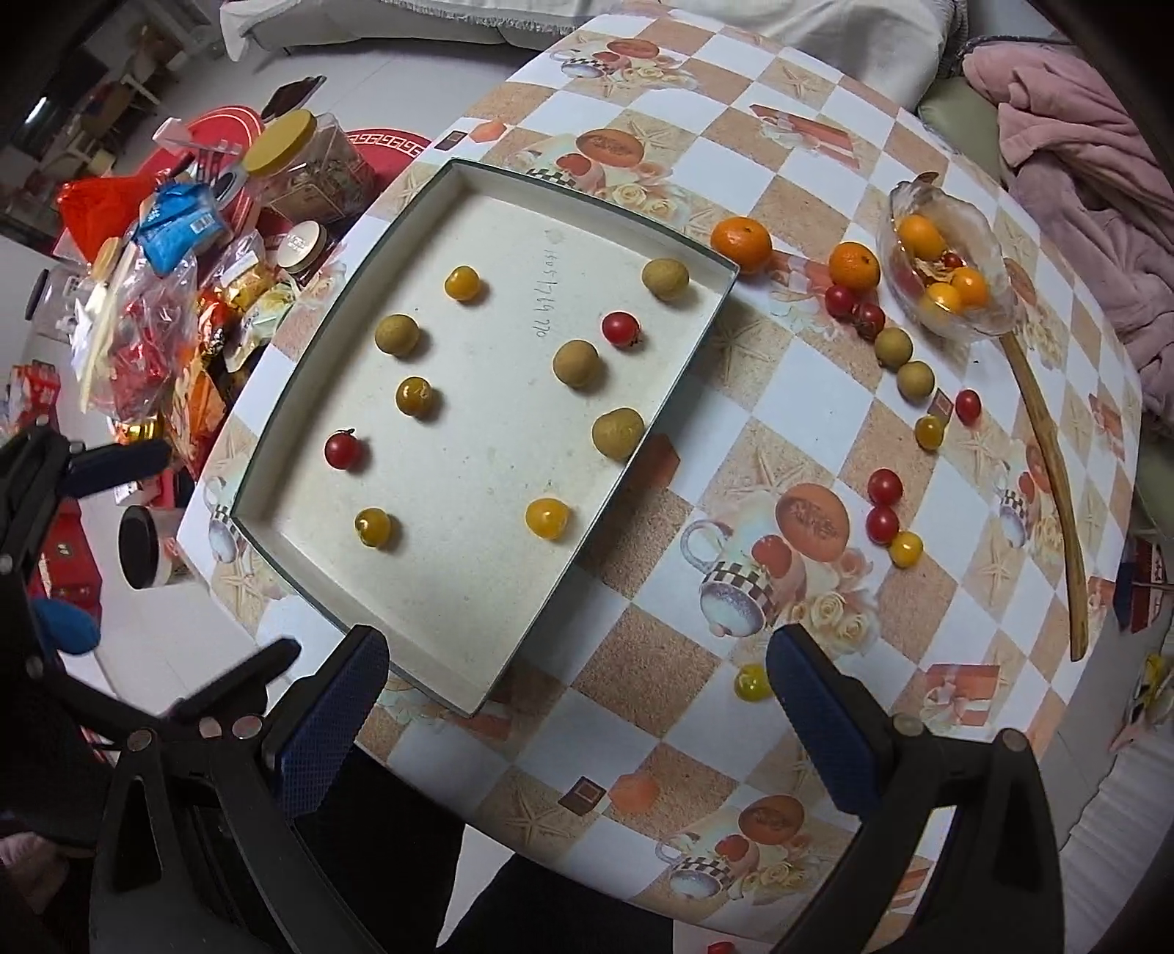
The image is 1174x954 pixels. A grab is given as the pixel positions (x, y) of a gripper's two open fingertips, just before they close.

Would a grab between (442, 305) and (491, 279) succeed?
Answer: Yes

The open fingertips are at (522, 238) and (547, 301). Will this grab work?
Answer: No

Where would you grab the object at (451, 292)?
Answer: [[437, 309], [495, 272]]

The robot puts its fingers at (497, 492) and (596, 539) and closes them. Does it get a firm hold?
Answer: No

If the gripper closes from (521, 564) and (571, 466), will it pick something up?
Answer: Yes

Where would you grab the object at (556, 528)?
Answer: [[540, 547], [553, 487]]

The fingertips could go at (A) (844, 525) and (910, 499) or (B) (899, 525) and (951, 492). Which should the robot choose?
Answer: A

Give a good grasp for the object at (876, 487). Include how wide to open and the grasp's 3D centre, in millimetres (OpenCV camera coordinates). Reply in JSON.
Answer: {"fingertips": [[853, 542], [906, 507]], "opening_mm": 48, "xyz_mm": [185, 14, 229]}

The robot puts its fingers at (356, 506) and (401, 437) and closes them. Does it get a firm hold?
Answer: No

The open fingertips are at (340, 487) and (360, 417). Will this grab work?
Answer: Yes

